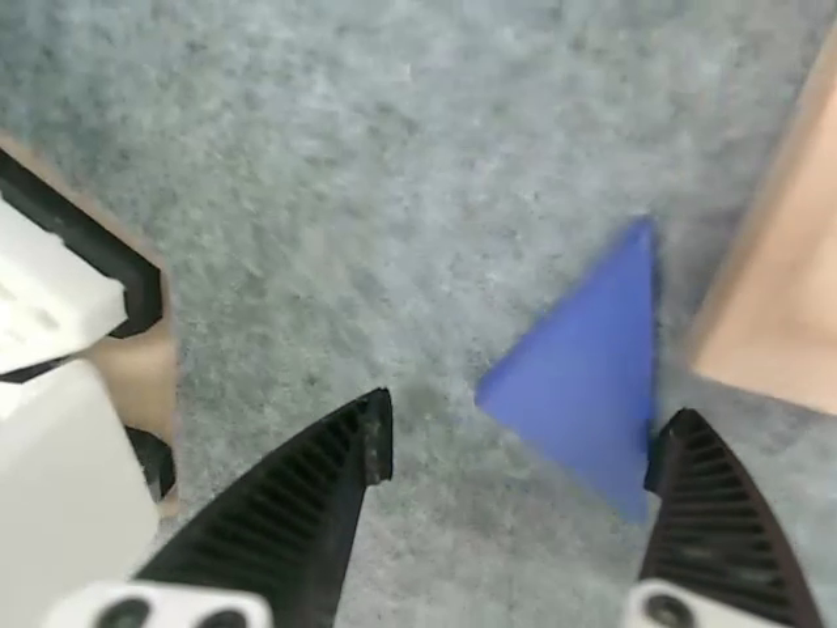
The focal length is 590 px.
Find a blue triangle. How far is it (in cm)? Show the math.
Location: (570, 389)
Endpoints: (492, 368), (653, 368)
Apparent span = 653 - 492 = 161 px
Actual span ~ 3.2 cm
Depth = focal length * actual span / apparent span = 590 * 3.2 / 161 = 11.7 cm
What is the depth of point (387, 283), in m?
0.12
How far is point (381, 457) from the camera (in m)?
0.12
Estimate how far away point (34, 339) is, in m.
0.12
